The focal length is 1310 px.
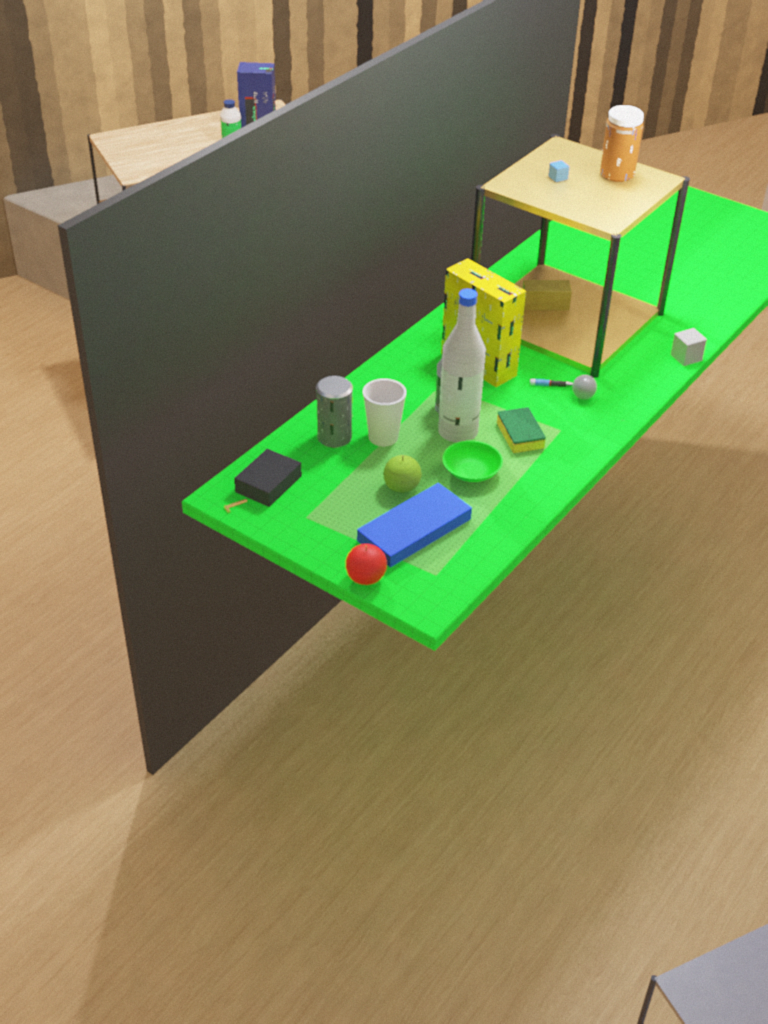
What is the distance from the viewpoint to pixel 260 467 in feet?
7.66

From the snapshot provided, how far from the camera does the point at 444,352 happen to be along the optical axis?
2349 millimetres

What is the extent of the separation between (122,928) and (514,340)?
56.95 inches

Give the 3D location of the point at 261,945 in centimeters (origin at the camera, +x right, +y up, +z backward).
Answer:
(-25.2, -89.1, -269.3)

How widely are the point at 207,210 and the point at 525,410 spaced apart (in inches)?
27.31

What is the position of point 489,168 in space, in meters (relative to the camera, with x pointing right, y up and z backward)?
(0.251, 0.818, -3.123)

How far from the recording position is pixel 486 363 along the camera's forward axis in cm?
257.4

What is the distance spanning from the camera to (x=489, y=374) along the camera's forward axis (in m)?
2.58

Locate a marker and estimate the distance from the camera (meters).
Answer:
(550, 383), 2.584 meters

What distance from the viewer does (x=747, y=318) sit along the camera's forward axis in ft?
9.16

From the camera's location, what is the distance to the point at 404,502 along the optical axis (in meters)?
2.28

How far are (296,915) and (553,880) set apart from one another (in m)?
0.56

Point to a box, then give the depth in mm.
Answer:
(547,294), 2743 mm

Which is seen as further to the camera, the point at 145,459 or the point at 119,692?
the point at 119,692

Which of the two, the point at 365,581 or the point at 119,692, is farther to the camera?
the point at 119,692

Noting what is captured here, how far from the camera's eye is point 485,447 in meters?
2.41

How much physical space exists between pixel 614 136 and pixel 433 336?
53.2cm

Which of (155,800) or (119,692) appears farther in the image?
(119,692)

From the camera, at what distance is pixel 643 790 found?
3.00 metres
